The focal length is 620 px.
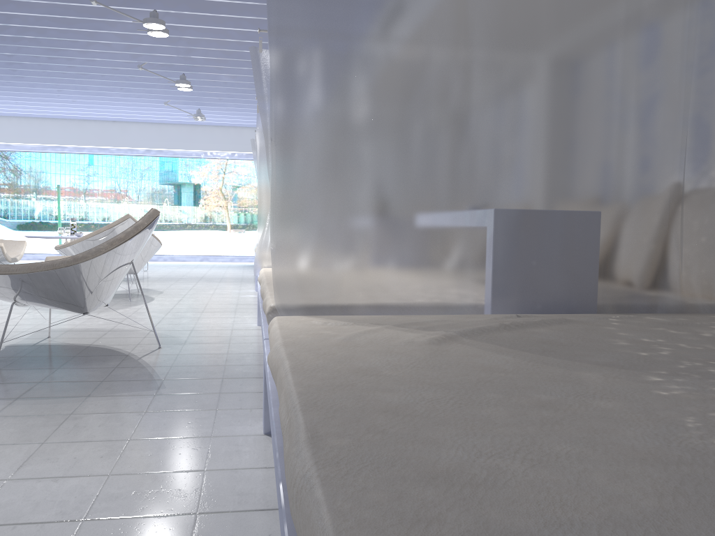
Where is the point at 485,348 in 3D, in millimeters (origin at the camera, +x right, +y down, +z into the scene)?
(288, 182, 1394)

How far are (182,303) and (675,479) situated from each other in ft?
16.3

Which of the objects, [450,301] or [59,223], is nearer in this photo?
[450,301]

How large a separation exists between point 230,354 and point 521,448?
2639 millimetres

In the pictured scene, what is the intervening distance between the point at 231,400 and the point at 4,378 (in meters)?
1.06

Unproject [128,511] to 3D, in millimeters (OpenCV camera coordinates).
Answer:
(-536, 569, 1448)

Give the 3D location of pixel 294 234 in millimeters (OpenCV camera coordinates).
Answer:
(-208, -112, 2041)

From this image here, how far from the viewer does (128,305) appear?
5.11 meters

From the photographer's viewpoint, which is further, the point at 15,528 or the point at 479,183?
the point at 479,183

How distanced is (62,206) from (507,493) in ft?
43.6

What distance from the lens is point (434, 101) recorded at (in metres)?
2.09

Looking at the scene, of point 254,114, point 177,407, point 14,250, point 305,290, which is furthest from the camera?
point 254,114

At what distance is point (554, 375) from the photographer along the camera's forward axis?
117 cm

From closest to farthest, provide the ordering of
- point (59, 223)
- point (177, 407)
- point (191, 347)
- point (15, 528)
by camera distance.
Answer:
1. point (15, 528)
2. point (177, 407)
3. point (191, 347)
4. point (59, 223)

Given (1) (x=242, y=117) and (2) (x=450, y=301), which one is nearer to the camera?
(2) (x=450, y=301)

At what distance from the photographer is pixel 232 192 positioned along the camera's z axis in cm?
1292

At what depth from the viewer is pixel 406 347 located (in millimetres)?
1377

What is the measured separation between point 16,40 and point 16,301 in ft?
14.5

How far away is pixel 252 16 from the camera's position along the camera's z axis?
5287 mm

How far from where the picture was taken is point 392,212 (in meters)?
2.06

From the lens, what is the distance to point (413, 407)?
944 mm

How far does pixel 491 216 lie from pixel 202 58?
566cm

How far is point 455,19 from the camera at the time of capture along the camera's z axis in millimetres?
2064
